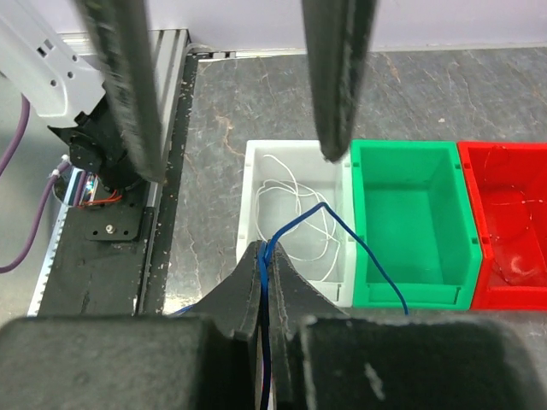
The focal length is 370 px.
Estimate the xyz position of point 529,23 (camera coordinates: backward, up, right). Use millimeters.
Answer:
(-644, 317, 447)

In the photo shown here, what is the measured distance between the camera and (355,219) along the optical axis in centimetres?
38.0

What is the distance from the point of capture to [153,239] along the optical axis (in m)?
0.474

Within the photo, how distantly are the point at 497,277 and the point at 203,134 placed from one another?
425 mm

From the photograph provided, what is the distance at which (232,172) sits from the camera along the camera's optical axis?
51.3cm

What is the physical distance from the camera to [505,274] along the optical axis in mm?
425

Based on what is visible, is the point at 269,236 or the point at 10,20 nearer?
the point at 10,20

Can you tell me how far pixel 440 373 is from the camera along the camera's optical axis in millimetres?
31

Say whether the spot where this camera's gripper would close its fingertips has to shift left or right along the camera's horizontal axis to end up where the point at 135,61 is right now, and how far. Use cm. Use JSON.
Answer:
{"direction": "left", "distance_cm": 2.7}

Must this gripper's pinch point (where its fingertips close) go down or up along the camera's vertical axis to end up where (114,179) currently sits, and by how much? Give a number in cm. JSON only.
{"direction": "up", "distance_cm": 4.9}

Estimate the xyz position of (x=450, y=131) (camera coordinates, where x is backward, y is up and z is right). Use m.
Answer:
(-0.531, 0.105, 0.254)

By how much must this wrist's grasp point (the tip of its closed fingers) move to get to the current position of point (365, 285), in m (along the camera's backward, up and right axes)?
(-0.228, -0.065, 0.097)

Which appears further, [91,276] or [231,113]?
[231,113]

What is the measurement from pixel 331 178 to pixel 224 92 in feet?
0.775

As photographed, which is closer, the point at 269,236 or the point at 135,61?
the point at 135,61

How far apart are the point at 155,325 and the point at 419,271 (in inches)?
17.42

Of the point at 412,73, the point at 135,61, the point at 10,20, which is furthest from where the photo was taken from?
the point at 412,73

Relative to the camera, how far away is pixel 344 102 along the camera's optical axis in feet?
0.298

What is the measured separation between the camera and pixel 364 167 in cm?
45.7

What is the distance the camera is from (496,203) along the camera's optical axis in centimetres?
46.9

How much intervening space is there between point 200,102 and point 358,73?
0.525 meters

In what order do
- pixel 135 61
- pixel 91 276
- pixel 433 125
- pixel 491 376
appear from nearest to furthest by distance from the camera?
pixel 491 376 < pixel 135 61 < pixel 91 276 < pixel 433 125

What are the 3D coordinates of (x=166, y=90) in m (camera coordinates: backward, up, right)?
(-0.589, 0.183, -0.172)

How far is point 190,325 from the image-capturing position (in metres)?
0.034

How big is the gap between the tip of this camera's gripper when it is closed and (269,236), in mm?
311

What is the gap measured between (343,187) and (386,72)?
11.41 inches

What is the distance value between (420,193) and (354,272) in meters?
0.175
